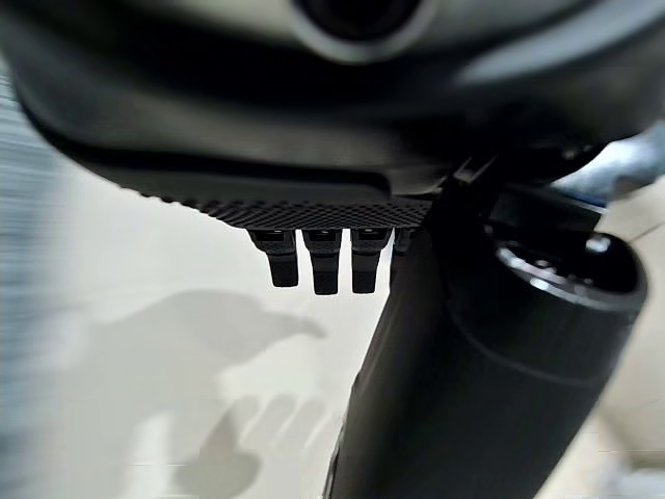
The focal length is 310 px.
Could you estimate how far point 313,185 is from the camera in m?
0.065

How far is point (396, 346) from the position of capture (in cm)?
7.1

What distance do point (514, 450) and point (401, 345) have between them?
0.029 m

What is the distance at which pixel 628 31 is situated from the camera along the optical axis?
41mm

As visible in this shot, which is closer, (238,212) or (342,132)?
(342,132)

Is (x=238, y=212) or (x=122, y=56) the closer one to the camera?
(x=122, y=56)

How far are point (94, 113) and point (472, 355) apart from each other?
0.248 feet

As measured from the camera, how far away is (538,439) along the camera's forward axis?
2.37 inches

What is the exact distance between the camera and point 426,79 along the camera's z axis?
1.83 inches

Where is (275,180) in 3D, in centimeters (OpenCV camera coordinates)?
(-1.5, -1.6, 6.4)

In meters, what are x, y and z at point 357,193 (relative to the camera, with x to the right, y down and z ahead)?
(0.002, -0.015, 0.069)

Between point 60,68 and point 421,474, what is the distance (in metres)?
0.100

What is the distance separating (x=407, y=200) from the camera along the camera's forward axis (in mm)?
72

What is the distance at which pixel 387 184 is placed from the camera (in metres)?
0.065

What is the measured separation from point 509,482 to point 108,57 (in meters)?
0.104

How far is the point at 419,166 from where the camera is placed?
0.194 feet

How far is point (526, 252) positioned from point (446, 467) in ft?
0.160

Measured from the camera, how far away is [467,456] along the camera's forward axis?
6.5 centimetres

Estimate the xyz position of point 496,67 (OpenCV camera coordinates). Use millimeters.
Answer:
(21, -28, 45)

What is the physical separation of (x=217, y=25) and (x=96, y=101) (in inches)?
0.97

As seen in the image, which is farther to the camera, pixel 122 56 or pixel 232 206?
pixel 232 206
